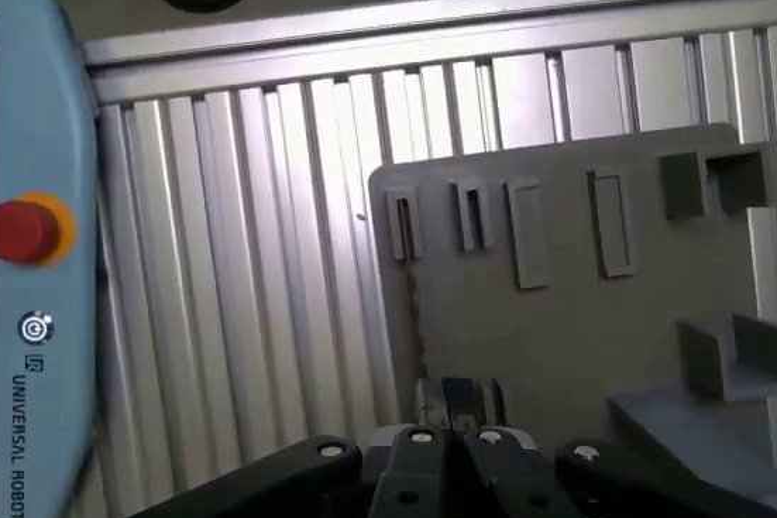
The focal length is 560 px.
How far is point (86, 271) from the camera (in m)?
0.28
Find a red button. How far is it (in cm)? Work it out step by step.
Location: (21, 233)
Edges: (16, 261), (26, 202)
Span in pixels = sqrt((26 - 16)**2 + (261 - 202)**2) = 60 px
Physical span ~ 2.7 cm
Distance from the camera = focal length * physical span / span in pixels = 560 * 2.7 / 60 = 25.2 cm
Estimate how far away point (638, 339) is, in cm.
30.9
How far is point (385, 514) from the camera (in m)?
0.09
